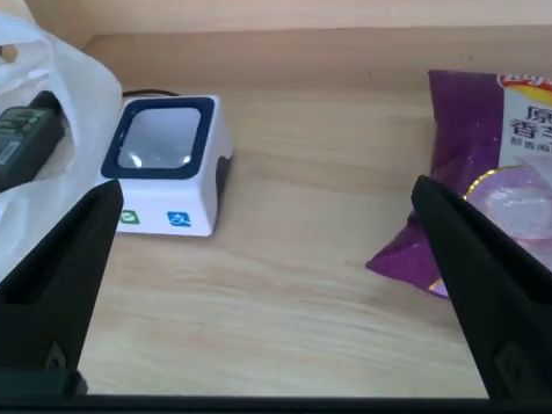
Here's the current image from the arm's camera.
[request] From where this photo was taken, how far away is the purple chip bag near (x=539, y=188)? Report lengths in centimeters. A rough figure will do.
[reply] approx. 25 cm
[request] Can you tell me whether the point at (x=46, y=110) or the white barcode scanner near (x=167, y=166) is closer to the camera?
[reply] the white barcode scanner near (x=167, y=166)
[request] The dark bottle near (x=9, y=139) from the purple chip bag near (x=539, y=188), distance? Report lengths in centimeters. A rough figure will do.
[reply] approx. 46 cm
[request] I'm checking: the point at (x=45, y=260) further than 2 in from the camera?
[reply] yes
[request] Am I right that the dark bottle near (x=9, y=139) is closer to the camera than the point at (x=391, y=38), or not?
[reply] yes
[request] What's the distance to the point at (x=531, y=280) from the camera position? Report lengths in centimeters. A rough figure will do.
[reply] approx. 9 cm
